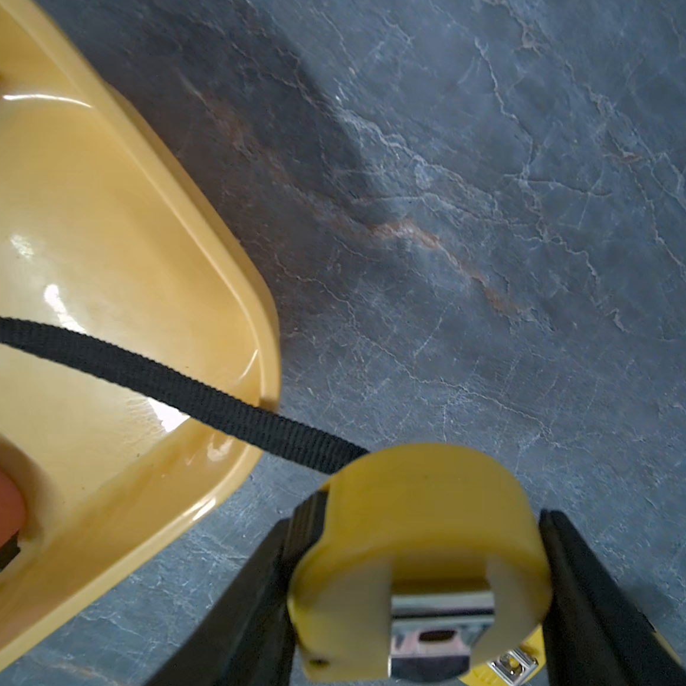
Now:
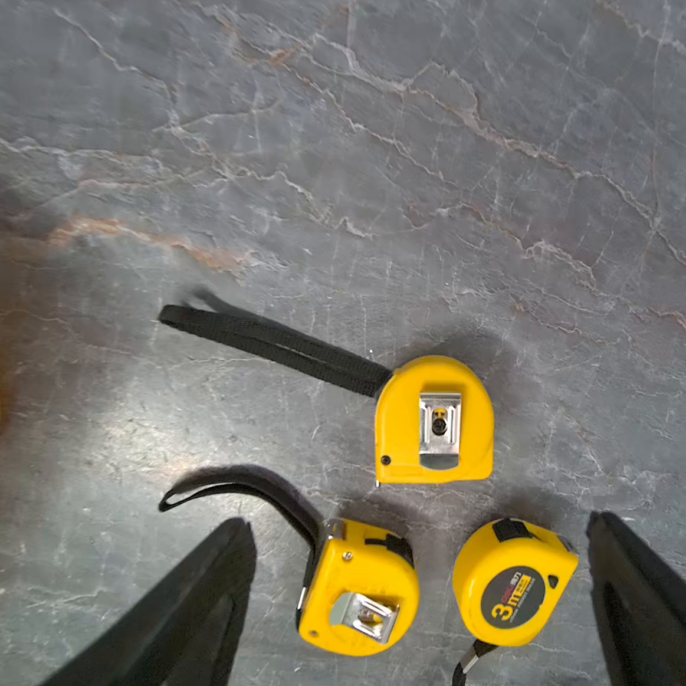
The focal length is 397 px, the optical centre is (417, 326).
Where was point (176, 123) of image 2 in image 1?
[525, 177]
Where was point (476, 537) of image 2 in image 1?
hidden
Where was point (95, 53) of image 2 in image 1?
[489, 89]
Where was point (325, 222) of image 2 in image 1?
[600, 307]
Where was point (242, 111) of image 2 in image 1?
[581, 189]
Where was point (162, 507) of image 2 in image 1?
hidden
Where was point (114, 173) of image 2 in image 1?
[456, 197]
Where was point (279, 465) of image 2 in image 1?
hidden
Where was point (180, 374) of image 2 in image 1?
[426, 389]
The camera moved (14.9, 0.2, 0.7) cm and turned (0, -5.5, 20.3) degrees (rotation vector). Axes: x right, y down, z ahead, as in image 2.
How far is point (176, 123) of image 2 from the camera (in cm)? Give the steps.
In image 1: (525, 177)
Lens distortion: small, but non-square pixels can throw off triangulation
Depth by eye ≈ 17.5 cm
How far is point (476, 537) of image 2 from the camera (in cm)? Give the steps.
In image 1: hidden, so can't triangulate
Depth by eye ≈ 21.3 cm
